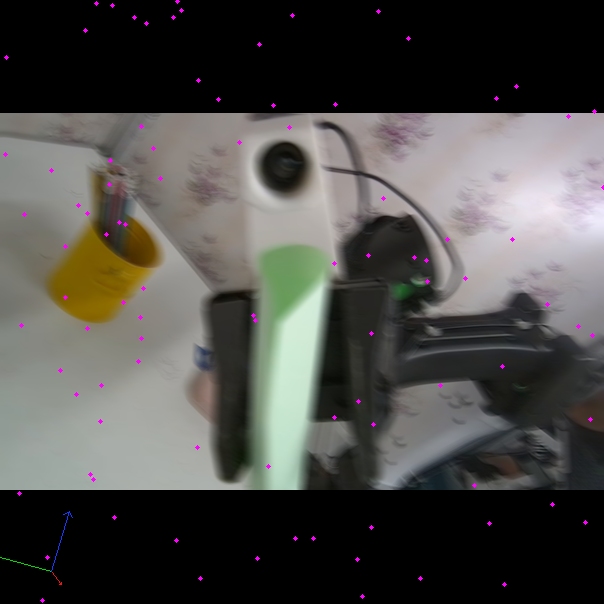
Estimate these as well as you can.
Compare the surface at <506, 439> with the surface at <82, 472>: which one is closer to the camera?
the surface at <82, 472>

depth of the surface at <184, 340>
58.1cm

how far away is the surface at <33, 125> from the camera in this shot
60.5cm

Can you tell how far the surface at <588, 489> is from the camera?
67.8cm

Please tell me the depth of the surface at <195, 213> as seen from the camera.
82.5cm

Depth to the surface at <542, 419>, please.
40.1cm

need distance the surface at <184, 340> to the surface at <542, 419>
51.4cm

